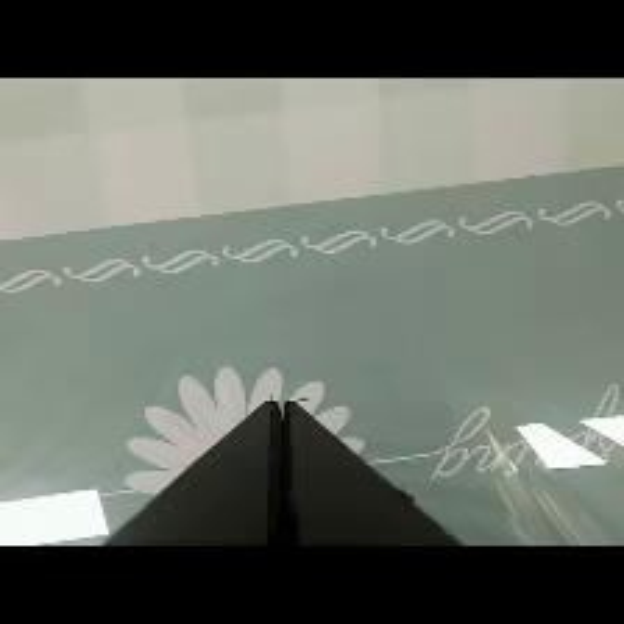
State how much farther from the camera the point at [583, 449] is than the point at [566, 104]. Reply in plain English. Roughly 6.2 cm.
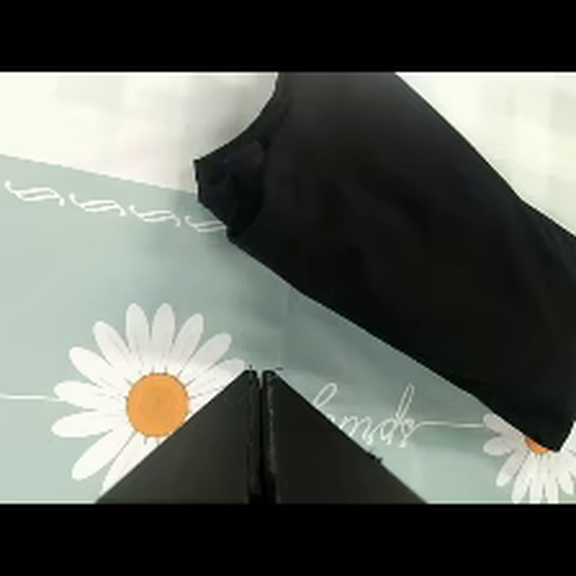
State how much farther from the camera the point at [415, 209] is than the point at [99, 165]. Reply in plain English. Roughly 6.4 cm.
